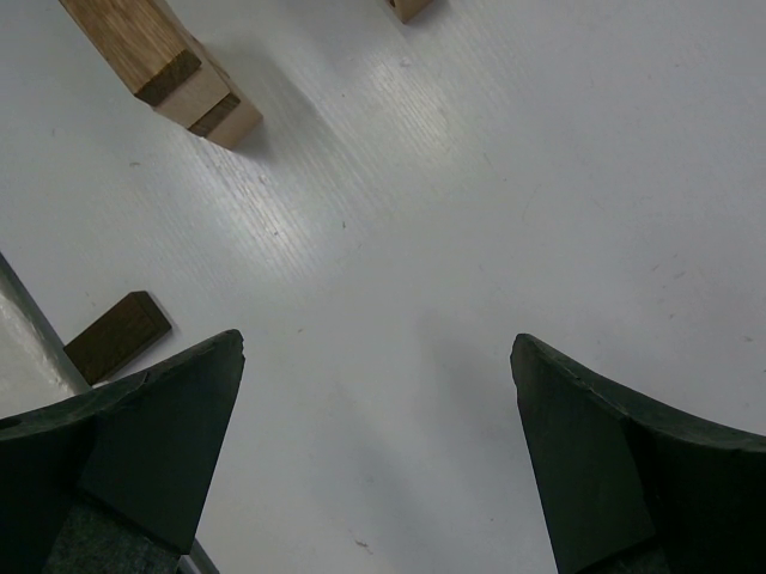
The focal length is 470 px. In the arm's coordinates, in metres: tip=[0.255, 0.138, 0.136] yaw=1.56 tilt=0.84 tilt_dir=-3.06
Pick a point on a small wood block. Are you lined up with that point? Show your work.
Small wood block: at (134, 323)
Spot straight below the gripper: (409, 306)
Error right in the picture ≈ -0.164 m
Error up in the picture ≈ -0.011 m
Picture right, in the arm's axes = (cos(yaw), sin(yaw)) = (cos(1.56), sin(1.56)) = (0.011, 1.000)
Picture up, in the arm's axes = (-sin(yaw), cos(yaw)) = (-1.000, 0.011)
Move = error right × picture right + error up × picture up = -0.164 × (0.011, 1.000) + (-0.011) × (-1.000, 0.011) = (0.009, -0.164) m
Target = tip + move = (0.255, 0.138) + (0.009, -0.164) = (0.264, -0.026) m
Length of the move = √(0.009² + (-0.164)²) = 0.164 m
Lined up (within 0.02 m)? 0.164 ≥ 0.02, so no
